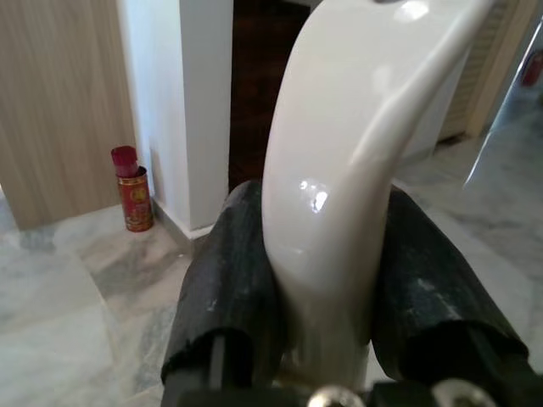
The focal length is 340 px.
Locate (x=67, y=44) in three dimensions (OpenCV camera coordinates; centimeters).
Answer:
(-61.6, -46.7, 103.6)

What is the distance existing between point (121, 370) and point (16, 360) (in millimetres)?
262

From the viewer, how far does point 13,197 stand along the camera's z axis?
116.6 cm

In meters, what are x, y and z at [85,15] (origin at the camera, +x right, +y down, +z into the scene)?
(-0.558, -0.549, 1.027)

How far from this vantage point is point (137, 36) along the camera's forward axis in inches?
39.70

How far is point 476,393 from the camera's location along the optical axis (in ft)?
0.198

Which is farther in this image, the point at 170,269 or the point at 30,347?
the point at 170,269

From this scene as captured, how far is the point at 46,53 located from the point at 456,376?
126.9cm

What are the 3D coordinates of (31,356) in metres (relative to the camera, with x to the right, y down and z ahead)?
(-0.607, 0.398, 0.871)

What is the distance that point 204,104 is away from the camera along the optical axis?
93.9 centimetres

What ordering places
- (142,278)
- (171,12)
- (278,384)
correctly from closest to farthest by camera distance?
(278,384), (171,12), (142,278)

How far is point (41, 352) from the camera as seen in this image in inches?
34.64

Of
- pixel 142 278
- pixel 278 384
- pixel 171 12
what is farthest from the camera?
pixel 142 278

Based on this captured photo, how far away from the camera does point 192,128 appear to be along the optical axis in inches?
37.50

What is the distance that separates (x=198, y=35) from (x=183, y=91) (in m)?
0.141

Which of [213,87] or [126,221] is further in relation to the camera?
[126,221]

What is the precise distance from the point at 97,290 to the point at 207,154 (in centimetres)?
52.8

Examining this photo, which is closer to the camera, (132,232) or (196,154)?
(196,154)

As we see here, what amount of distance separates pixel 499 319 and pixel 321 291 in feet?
0.140

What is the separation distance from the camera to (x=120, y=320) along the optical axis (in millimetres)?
961

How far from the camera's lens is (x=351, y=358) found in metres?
0.069

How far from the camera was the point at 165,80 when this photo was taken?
951mm

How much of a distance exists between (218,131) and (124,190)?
1.400ft
